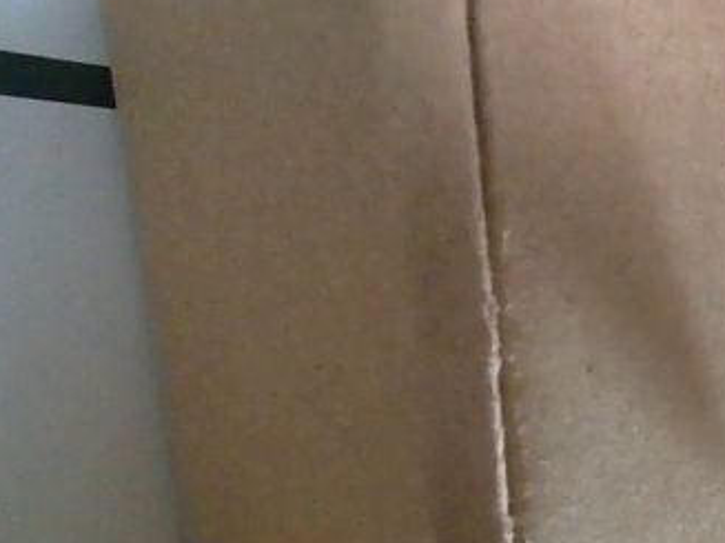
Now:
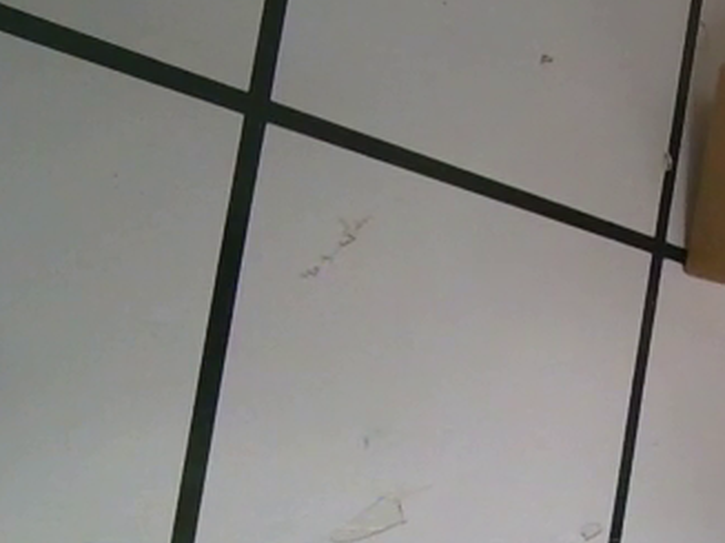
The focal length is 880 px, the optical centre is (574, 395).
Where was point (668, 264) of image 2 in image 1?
hidden
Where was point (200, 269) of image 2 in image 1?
out of view
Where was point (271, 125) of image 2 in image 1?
out of view
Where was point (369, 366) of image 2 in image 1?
out of view
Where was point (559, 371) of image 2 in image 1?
hidden
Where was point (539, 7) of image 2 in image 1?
out of view
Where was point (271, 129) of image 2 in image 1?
out of view
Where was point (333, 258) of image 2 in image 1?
out of view
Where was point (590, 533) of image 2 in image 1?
out of view
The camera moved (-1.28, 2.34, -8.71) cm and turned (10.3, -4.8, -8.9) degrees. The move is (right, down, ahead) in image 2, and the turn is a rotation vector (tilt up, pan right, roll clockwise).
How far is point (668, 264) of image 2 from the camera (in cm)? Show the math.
Match in image 1: hidden, so can't triangulate
Depth by eye: about 21.8 cm
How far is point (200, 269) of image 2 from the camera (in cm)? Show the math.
Match in image 1: out of view, so can't triangulate
Depth by eye: about 14.8 cm
